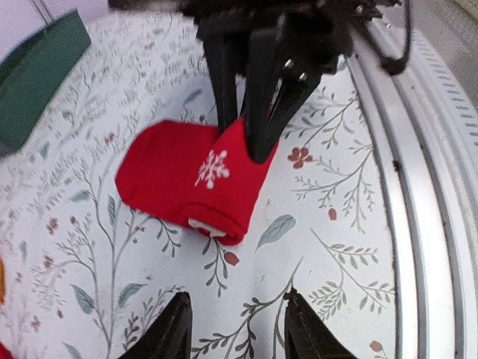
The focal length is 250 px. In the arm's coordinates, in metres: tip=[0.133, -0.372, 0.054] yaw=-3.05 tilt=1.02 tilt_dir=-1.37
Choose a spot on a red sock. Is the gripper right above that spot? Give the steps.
Red sock: at (221, 201)
Where the gripper would land: (253, 309)
Gap right in the picture: about -0.010 m
Gap up in the picture: about 0.052 m
Picture right, in the arm's axes = (cos(yaw), sin(yaw)) = (cos(-3.05), sin(-3.05)) = (-0.996, -0.091)
Picture up, in the arm's axes = (-sin(yaw), cos(yaw)) = (0.091, -0.996)
Move = gap right * picture right + gap up * picture up = -0.010 * (-0.996, -0.091) + 0.052 * (0.091, -0.996) = (0.015, -0.051) m
New position = tip + move = (0.133, -0.372) + (0.015, -0.051) = (0.148, -0.423) m
Length of the move = sqrt(0.015^2 + (-0.051)^2) = 0.053 m
Lined up (within 0.02 m)? 0.053 >= 0.02, so no
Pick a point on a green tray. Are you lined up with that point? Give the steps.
Green tray: at (33, 70)
Where the gripper would land: (253, 309)
Gap right in the picture: about -0.309 m
Gap up in the picture: about 0.277 m
Picture right, in the arm's axes = (cos(yaw), sin(yaw)) = (cos(-3.05), sin(-3.05)) = (-0.996, -0.091)
Picture up, in the arm's axes = (-sin(yaw), cos(yaw)) = (0.091, -0.996)
Move = gap right * picture right + gap up * picture up = -0.309 * (-0.996, -0.091) + 0.277 * (0.091, -0.996) = (0.333, -0.248) m
New position = tip + move = (0.133, -0.372) + (0.333, -0.248) = (0.466, -0.620) m
Length of the move = sqrt(0.333^2 + (-0.248)^2) = 0.415 m
Lined up (within 0.02 m)? 0.415 >= 0.02, so no
